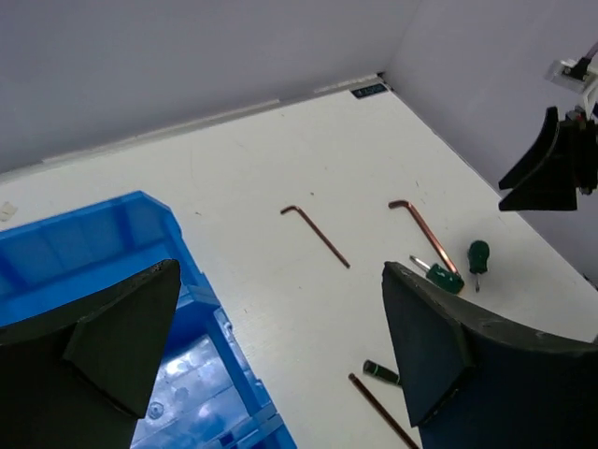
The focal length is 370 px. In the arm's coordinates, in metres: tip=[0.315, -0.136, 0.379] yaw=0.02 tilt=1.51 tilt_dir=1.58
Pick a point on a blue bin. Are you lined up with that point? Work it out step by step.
Blue bin: pixel (210, 404)
Where the gripper would land if lowered vertically: (215, 415)
Gap right in the picture ≈ -0.007 m
Gap up in the picture ≈ 0.012 m
Picture right, in the arm's axes = (cos(yaw), sin(yaw)) = (cos(0.02), sin(0.02)) = (1.000, 0.020)
Picture up, in the arm's axes = (-sin(yaw), cos(yaw)) = (-0.020, 1.000)
Move = gap right × picture right + gap up × picture up = -0.007 × (1.000, 0.020) + 0.012 × (-0.020, 1.000) = (-0.007, 0.012) m
Goal = tip + move = (0.315, -0.136) + (-0.007, 0.012) = (0.308, -0.124) m
Distance to move = √((-0.007)² + 0.012²) = 0.014 m
Lined up (within 0.02 m)? 0.014 < 0.02, so yes
